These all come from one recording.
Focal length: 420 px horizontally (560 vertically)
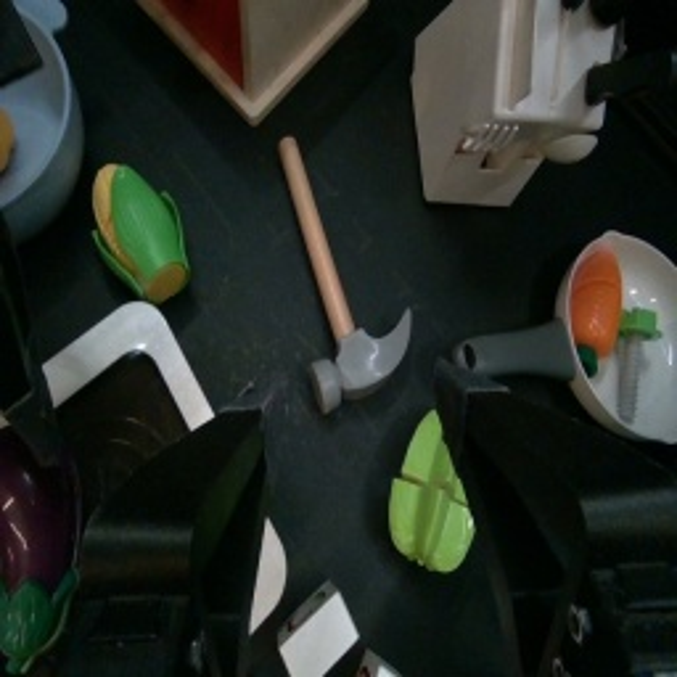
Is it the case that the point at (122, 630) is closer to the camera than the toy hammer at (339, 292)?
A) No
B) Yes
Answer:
B) Yes
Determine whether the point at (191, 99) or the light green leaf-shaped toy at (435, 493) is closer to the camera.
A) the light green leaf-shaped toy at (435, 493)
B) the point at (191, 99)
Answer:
A) the light green leaf-shaped toy at (435, 493)
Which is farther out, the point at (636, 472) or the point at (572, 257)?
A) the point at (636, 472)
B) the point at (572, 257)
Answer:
B) the point at (572, 257)
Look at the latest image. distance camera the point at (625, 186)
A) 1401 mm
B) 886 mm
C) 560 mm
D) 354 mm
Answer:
D) 354 mm
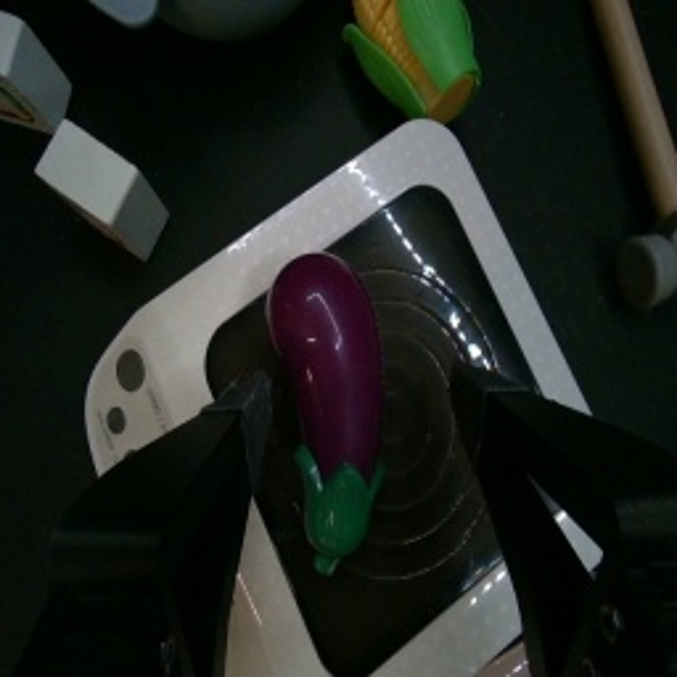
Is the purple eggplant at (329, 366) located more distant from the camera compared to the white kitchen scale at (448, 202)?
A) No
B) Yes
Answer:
A) No
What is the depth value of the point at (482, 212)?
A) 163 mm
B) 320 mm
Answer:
A) 163 mm
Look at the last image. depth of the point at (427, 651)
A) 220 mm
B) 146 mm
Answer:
B) 146 mm
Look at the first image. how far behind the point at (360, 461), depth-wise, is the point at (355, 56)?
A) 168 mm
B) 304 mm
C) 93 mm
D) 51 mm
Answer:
C) 93 mm
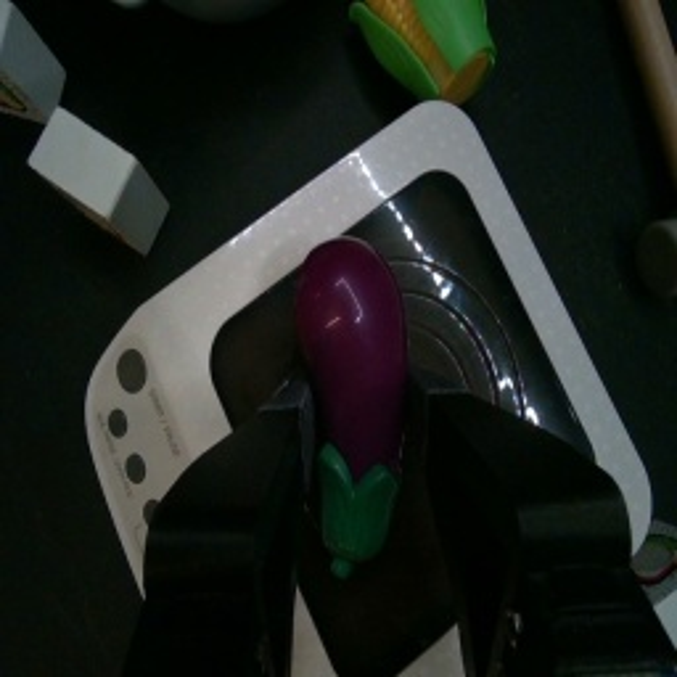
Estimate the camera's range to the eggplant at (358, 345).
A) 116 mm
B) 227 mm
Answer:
A) 116 mm
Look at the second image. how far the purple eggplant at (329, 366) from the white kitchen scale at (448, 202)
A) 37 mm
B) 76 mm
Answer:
B) 76 mm
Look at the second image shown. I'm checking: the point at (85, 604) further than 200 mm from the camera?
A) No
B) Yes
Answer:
A) No
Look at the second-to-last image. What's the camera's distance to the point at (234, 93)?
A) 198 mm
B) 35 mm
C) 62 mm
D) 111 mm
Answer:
A) 198 mm
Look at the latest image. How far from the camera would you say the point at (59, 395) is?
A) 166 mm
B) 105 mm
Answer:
A) 166 mm
